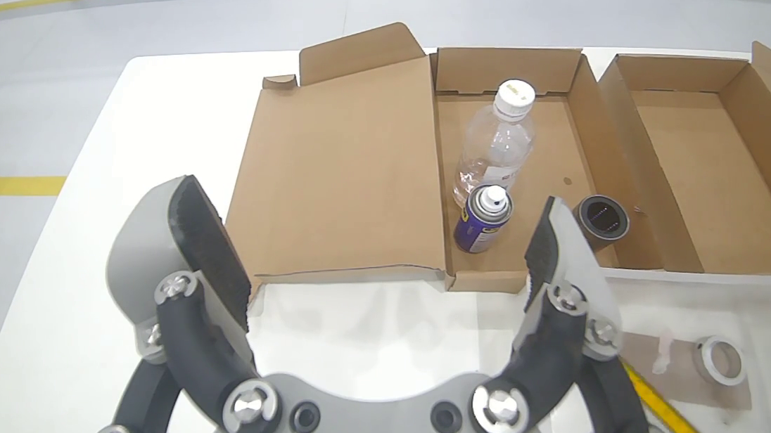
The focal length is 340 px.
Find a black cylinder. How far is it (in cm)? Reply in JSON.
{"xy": [604, 218], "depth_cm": 34.9}
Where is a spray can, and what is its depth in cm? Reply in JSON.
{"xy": [484, 220], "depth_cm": 31.7}
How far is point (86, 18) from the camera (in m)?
2.088
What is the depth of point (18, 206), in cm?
134.6
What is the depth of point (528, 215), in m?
0.416
